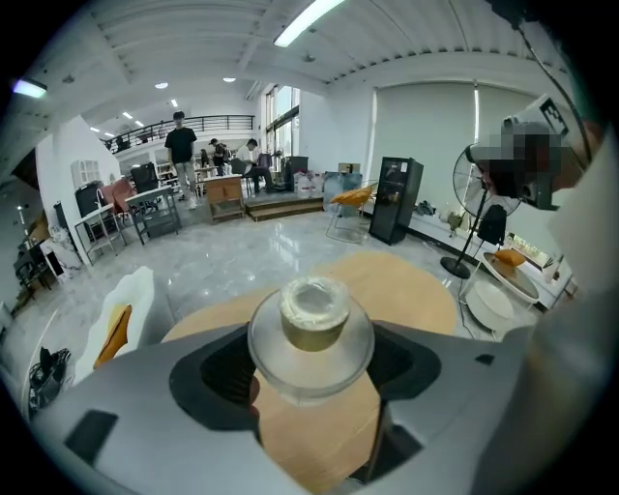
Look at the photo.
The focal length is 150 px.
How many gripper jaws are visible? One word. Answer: Two
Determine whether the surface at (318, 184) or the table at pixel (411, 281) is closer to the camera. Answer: Between the surface at (318, 184) and the table at pixel (411, 281), the one more in the foreground is the table at pixel (411, 281).
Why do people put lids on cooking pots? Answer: A lid keeps heat and steam in, so the food cooks faster.
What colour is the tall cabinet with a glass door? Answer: Black
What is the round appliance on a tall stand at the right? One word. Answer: Fan
